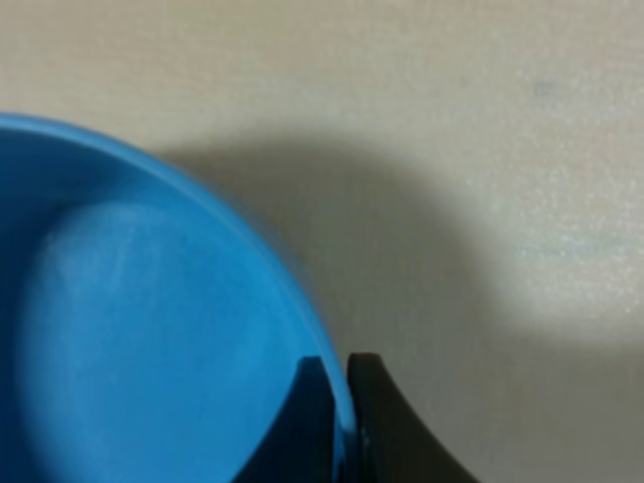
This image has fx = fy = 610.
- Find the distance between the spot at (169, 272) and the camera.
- 142 millimeters.
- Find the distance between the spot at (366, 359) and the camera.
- 109 millimeters.
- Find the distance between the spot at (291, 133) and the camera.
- 143 millimeters.
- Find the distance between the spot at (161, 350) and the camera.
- 144 millimeters.
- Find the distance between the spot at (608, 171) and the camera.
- 140 millimeters.
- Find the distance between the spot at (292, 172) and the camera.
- 144 millimeters.
